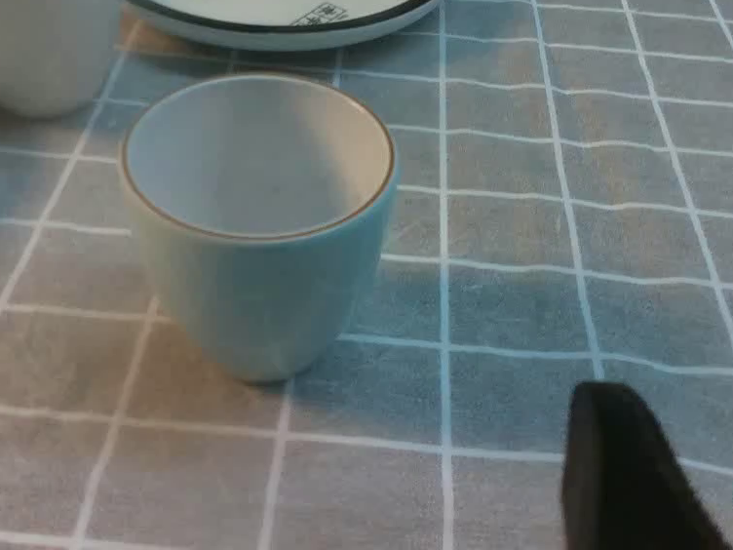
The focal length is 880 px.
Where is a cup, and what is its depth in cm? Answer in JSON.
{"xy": [260, 209], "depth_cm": 29.3}
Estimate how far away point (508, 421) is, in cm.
27.1
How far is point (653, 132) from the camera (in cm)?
38.9
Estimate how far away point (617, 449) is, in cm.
9.3
